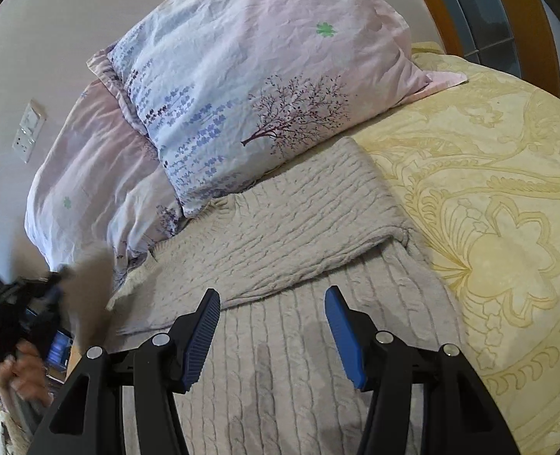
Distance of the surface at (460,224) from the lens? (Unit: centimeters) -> approx. 12 cm
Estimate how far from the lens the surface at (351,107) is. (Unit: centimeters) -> approx. 25 cm
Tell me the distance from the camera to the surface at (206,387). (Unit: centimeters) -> approx. 15 cm
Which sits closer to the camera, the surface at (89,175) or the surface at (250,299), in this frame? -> the surface at (250,299)
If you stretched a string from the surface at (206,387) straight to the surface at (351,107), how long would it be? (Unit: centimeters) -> approx. 32 cm
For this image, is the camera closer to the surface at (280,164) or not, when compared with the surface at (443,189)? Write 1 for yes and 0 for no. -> 0
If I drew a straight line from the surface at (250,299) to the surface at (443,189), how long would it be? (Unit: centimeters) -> approx. 18 cm
